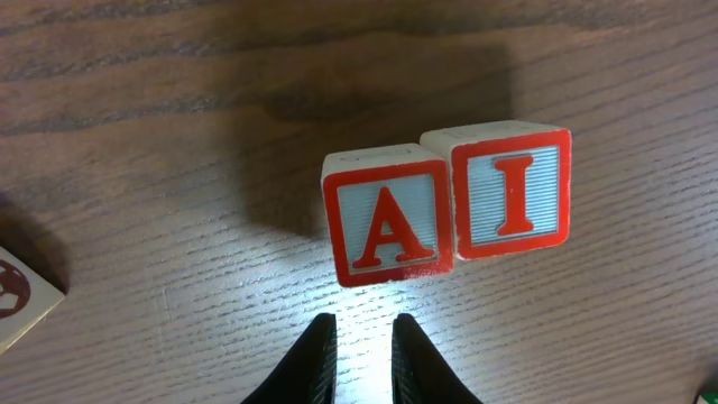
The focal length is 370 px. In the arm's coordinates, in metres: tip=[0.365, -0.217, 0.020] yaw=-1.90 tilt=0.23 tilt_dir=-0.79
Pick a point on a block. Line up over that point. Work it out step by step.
Block: pixel (385, 183)
Spot straight below the gripper: (349, 280)
Offset right in the picture ≈ 0.005 m
Offset up in the picture ≈ 0.040 m
Picture right, in the arm's axes = (cos(yaw), sin(yaw)) = (cos(-1.90), sin(-1.90)) = (-0.323, -0.946)
Picture up, in the arm's axes = (-sin(yaw), cos(yaw)) = (0.946, -0.323)
Move = offset right × picture right + offset up × picture up = 0.005 × (-0.323, -0.946) + 0.040 × (0.946, -0.323) = (0.036, -0.018) m
New position = tip + move = (0.365, -0.217) + (0.036, -0.018) = (0.401, -0.235) m
Distance to move = √(0.036² + (-0.018)²) = 0.040 m
Lined up before the move (within 0.02 m)? 0.040 ≥ 0.02, so no
